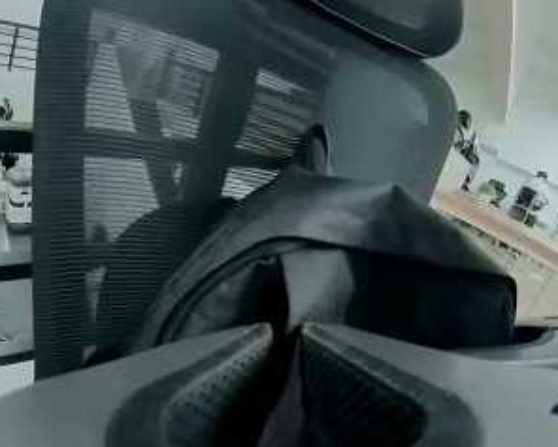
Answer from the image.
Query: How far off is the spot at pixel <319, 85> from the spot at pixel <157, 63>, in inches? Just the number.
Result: 6.6
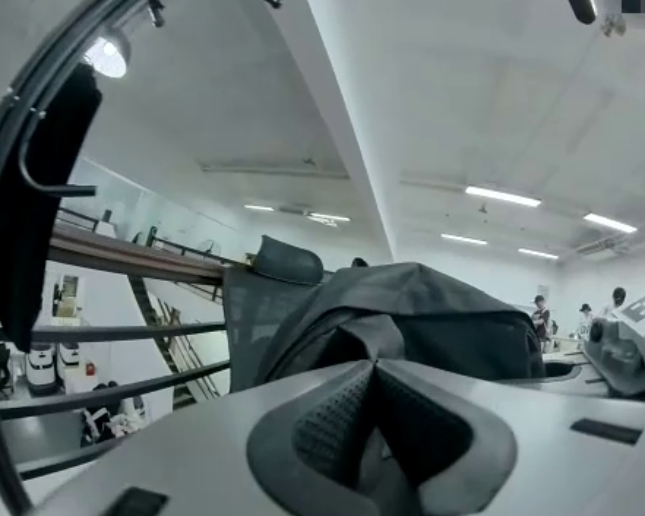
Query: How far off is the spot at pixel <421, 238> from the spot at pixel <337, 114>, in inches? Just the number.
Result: 202.6
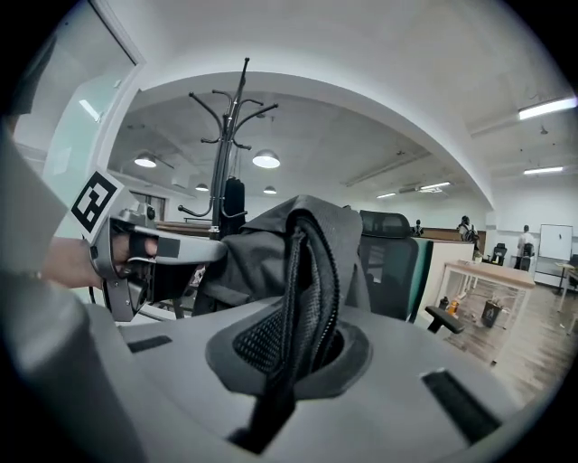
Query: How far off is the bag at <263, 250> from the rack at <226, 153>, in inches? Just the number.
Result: 21.0
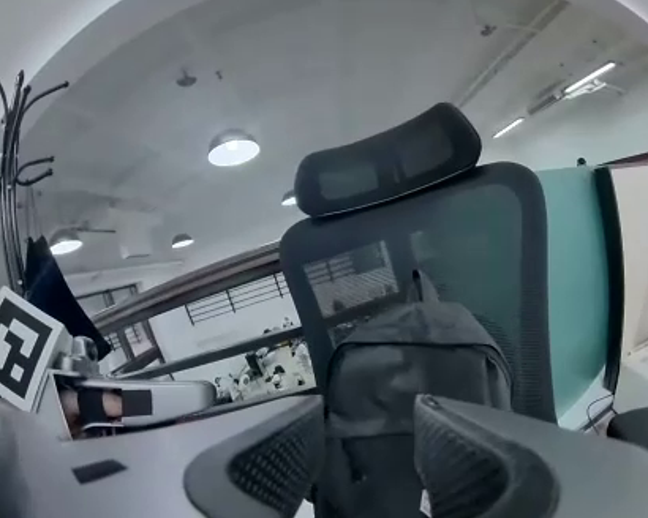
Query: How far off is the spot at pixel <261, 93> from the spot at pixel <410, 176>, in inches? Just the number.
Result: 135.8
